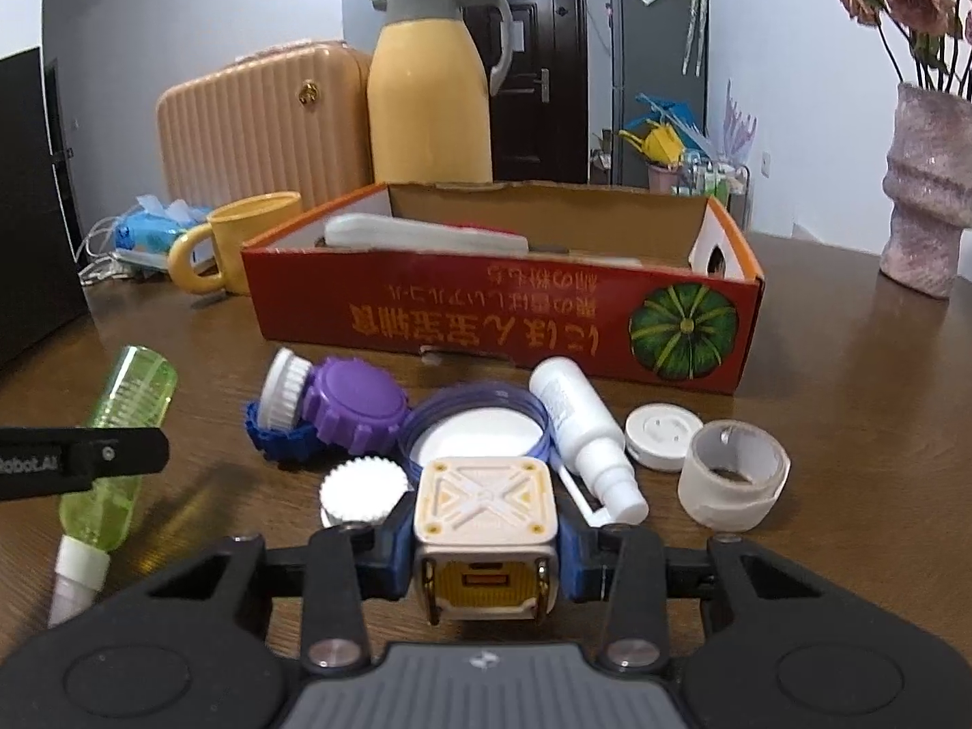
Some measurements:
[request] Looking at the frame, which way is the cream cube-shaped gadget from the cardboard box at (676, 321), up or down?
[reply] down
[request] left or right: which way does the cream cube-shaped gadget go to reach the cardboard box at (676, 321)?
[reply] right
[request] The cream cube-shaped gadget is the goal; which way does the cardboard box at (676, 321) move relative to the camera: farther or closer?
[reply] closer
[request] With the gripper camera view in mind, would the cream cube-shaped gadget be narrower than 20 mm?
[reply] no
